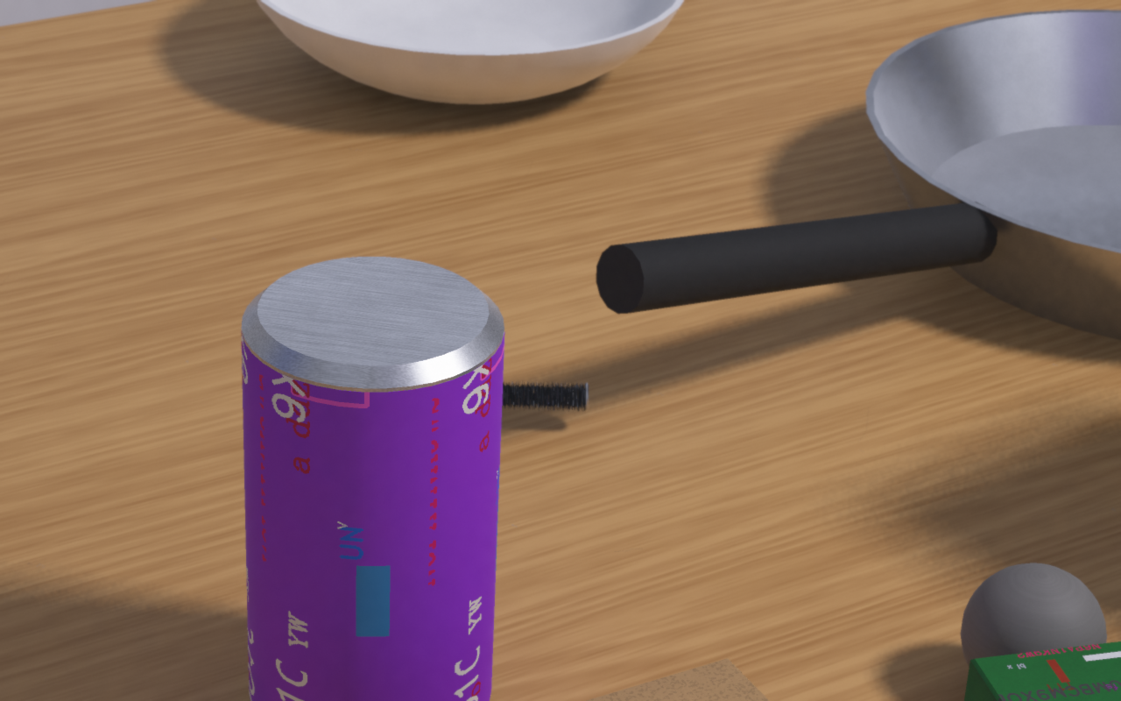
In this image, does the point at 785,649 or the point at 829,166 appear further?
the point at 829,166

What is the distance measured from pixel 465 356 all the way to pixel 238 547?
166 mm

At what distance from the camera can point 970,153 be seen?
3.311 ft

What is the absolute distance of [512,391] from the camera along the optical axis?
803 mm

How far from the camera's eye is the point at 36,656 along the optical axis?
69.2cm

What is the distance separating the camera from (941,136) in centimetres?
100.2

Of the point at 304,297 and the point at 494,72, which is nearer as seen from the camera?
the point at 304,297

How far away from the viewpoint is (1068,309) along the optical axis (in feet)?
2.89

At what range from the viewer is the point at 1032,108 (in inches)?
40.70

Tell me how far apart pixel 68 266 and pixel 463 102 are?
19.8cm

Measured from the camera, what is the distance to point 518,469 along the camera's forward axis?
78.9 centimetres

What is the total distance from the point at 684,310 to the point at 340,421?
30.6cm

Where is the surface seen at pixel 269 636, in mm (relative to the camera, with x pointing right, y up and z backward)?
(-76, -74, -644)

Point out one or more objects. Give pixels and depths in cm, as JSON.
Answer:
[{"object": "can", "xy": [371, 483], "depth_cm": 60.8}]

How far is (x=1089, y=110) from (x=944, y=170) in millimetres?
87

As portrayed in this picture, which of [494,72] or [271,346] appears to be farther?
[494,72]

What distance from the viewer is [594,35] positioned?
1.09 metres

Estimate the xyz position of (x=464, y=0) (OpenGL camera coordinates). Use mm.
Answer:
(-44, 159, -1125)
